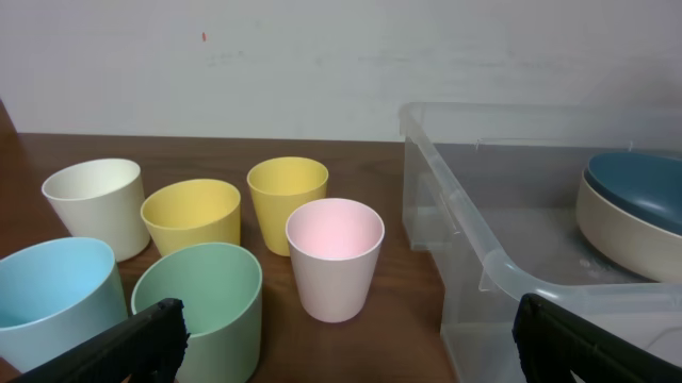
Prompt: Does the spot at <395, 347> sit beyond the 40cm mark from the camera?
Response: no

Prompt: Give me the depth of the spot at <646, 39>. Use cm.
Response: 51.3

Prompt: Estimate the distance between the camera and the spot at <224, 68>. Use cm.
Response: 53.7

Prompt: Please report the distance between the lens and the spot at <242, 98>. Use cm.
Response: 56.2

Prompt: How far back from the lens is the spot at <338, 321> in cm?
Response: 28.8

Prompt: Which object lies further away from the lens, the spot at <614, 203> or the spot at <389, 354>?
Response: spot at <614, 203>

